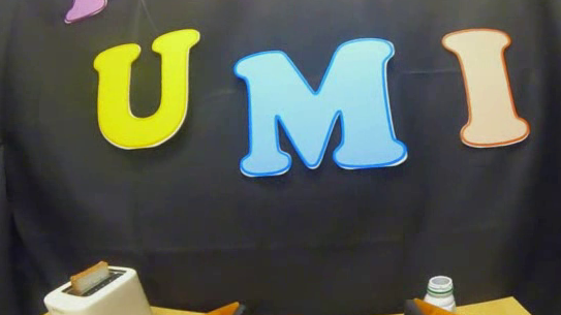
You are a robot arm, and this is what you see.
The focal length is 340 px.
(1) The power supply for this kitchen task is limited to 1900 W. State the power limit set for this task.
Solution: The power limit is 1900 W.
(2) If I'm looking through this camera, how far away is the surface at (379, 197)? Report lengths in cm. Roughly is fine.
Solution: 64
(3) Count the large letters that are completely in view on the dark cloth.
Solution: There are three large letters completely in view.
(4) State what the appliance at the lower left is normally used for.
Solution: It is normally used for toasting slices of bread.
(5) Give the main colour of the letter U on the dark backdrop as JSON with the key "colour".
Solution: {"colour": "yellow"}
